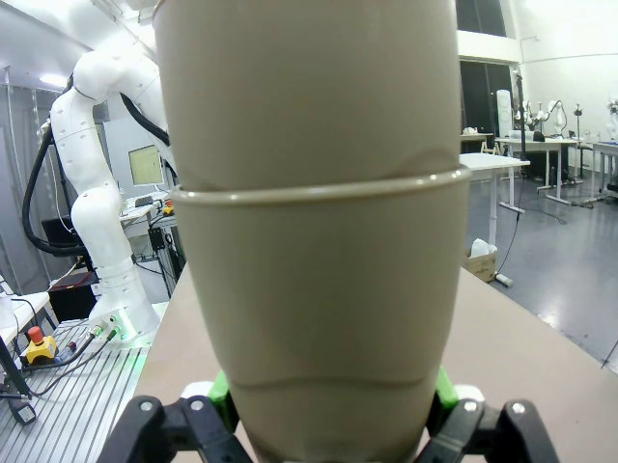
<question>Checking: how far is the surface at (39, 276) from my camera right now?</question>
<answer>Somewhere near 3.55 m.</answer>
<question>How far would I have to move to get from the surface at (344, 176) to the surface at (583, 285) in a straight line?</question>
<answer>Close to 2.33 m.</answer>
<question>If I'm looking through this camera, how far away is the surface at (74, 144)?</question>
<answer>It's about 0.67 m away.</answer>
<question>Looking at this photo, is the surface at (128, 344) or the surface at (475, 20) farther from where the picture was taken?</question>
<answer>The surface at (475, 20) is the farther one.</answer>
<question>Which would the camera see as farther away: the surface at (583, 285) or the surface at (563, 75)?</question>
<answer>My answer is the surface at (563, 75).</answer>
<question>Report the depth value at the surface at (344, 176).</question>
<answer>The camera is 0.06 m from the surface at (344, 176).</answer>
